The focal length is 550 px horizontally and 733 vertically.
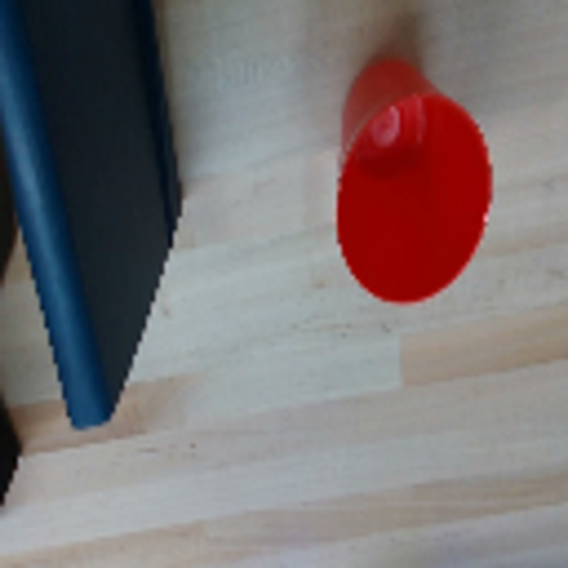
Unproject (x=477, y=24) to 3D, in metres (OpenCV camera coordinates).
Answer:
(0.107, -0.108, 0.308)

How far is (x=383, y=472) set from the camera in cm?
41.5

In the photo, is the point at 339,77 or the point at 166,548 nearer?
the point at 339,77

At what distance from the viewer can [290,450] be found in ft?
1.334

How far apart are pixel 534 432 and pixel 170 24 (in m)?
0.325

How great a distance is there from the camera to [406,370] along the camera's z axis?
384mm

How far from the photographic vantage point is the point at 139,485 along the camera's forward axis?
1.365ft

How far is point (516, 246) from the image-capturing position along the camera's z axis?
0.354m

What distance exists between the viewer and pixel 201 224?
34.4 cm

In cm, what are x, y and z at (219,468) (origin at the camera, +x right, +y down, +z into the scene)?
(-4.9, 10.4, 41.1)

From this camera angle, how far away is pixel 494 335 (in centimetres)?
37.5

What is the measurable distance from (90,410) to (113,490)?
0.231 m

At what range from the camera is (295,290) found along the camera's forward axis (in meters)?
0.361

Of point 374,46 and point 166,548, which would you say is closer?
point 374,46

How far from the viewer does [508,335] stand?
0.375 metres

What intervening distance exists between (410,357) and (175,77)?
20.6 cm

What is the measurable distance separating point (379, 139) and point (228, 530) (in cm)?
25.4

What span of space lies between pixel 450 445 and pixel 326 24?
0.243 metres

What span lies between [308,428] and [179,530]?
0.123 metres

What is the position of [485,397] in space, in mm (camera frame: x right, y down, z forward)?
(143, 61, 392)
